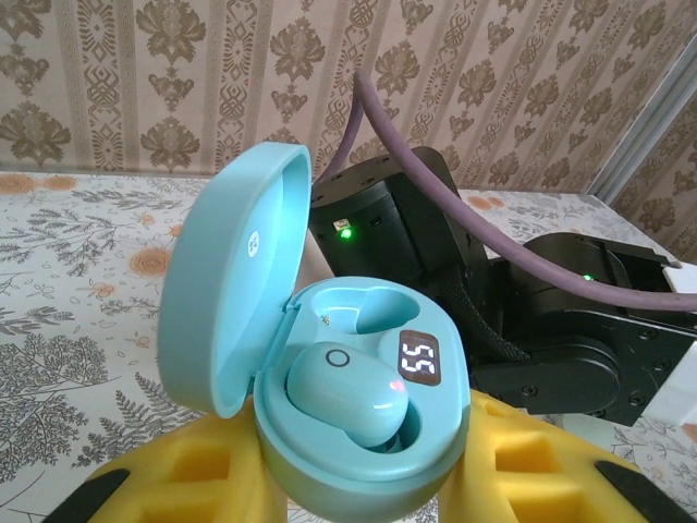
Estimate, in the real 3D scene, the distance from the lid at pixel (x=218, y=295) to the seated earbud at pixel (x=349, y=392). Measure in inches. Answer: 1.1 inches
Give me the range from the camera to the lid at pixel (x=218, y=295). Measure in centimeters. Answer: 5.2 centimeters
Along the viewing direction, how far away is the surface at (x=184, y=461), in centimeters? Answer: 6.7 centimeters
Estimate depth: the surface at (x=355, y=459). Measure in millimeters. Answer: 62 millimeters
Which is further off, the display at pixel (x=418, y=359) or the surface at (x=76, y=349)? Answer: The surface at (x=76, y=349)
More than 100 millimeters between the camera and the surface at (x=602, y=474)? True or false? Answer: False
